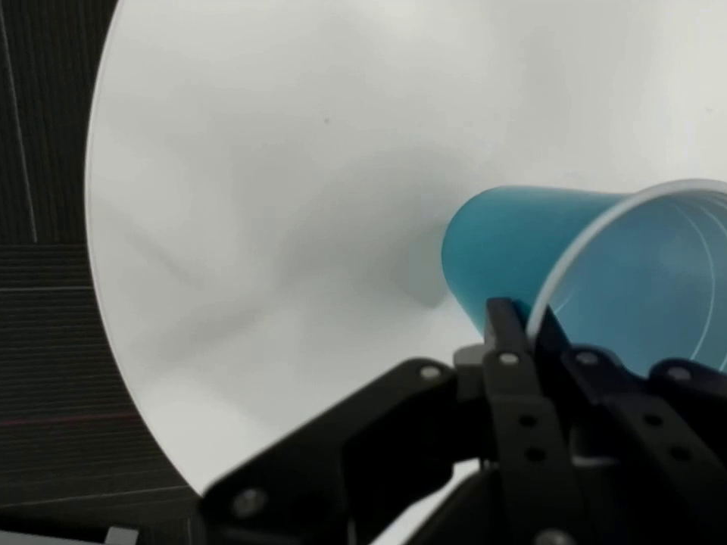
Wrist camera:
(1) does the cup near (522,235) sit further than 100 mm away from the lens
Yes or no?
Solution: yes
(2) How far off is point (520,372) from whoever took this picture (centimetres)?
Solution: 11.9 cm
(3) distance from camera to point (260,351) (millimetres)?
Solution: 341 mm
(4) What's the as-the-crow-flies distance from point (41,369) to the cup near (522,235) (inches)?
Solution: 44.2 in
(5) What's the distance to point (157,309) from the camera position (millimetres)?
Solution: 326 mm
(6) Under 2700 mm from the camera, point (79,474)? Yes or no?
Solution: yes
